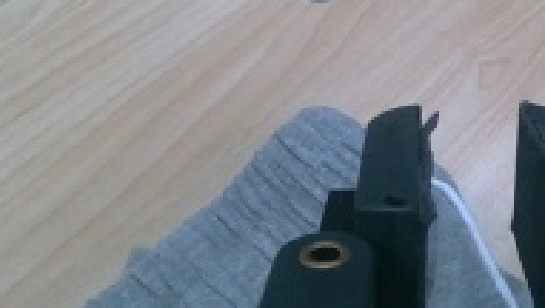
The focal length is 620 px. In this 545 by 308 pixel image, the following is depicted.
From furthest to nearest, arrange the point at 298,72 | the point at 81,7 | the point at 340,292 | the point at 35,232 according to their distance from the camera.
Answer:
the point at 81,7
the point at 298,72
the point at 35,232
the point at 340,292

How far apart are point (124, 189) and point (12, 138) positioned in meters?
0.050

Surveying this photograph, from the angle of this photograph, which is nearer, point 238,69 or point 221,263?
point 221,263

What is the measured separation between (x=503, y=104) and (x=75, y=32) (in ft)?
0.611

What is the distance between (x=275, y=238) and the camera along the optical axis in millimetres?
200

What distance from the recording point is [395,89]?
0.260 meters

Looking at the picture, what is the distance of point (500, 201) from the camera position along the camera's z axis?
23.3cm

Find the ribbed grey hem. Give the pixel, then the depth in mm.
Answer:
(229,252), 202 mm

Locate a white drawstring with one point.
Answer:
(486, 258)

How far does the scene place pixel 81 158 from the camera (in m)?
0.258

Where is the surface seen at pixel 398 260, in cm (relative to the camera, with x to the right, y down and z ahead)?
(1.6, 1.3, 7.7)

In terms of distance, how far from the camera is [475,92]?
256 mm

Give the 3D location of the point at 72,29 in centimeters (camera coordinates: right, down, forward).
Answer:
(-8.3, -5.4, 28.7)

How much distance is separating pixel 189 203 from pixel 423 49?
0.119 metres

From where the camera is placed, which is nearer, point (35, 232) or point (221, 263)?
point (221, 263)

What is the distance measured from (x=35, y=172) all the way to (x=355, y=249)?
0.681 feet

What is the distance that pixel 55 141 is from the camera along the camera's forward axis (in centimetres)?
26.2

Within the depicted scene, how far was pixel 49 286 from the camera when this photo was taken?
236mm

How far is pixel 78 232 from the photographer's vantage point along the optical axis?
0.244 metres
